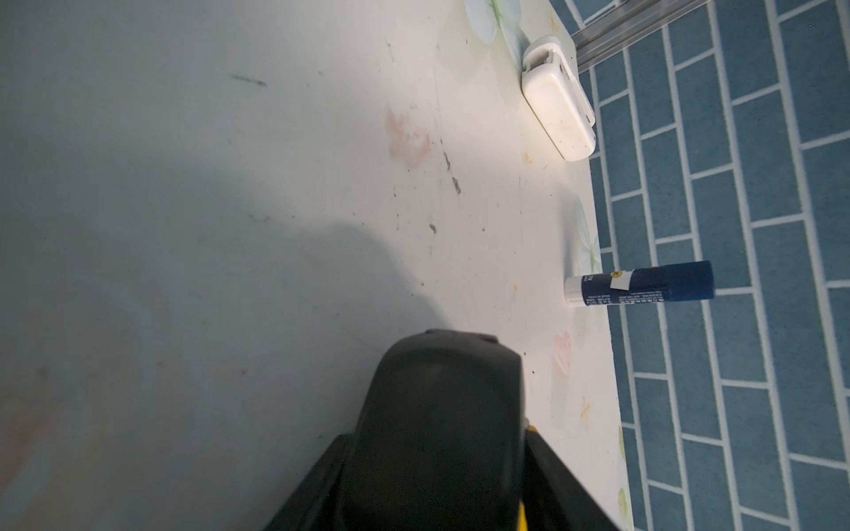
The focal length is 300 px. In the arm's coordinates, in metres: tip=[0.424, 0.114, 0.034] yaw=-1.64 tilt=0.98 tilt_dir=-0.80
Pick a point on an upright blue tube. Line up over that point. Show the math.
Upright blue tube: pixel (644, 287)
Going straight down, the gripper lands at: (386, 429)
Gap right in the picture ≈ 0.196 m
Gap up in the picture ≈ 0.069 m
Picture right, in the arm's axes = (cos(yaw), sin(yaw)) = (cos(-1.64), sin(-1.64)) = (-0.069, -0.998)
Picture up, in the arm's axes = (-sin(yaw), cos(yaw)) = (0.998, -0.069)
Move = gap right * picture right + gap up * picture up = 0.196 * (-0.069, -0.998) + 0.069 * (0.998, -0.069) = (0.055, -0.200) m
Target = tip + move = (0.424, 0.114) + (0.055, -0.200) = (0.479, -0.086) m
Distance to move = sqrt(0.055^2 + (-0.200)^2) = 0.207 m
Lined up before moving (within 0.02 m)? 0.207 >= 0.02, so no
